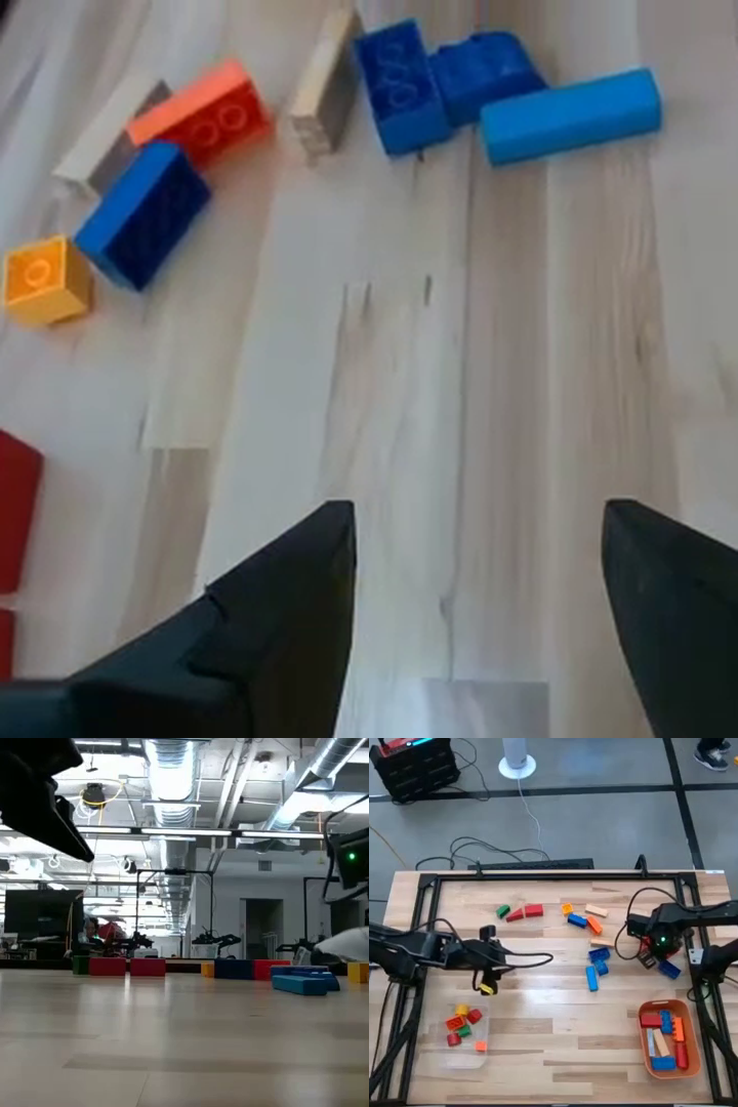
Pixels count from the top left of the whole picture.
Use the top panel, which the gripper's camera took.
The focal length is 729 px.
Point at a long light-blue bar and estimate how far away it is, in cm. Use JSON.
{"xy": [570, 117], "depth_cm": 31.4}
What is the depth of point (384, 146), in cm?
33.8
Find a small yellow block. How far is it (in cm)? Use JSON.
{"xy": [45, 279], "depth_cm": 33.3}
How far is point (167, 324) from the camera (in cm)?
33.3
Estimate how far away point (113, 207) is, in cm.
32.9
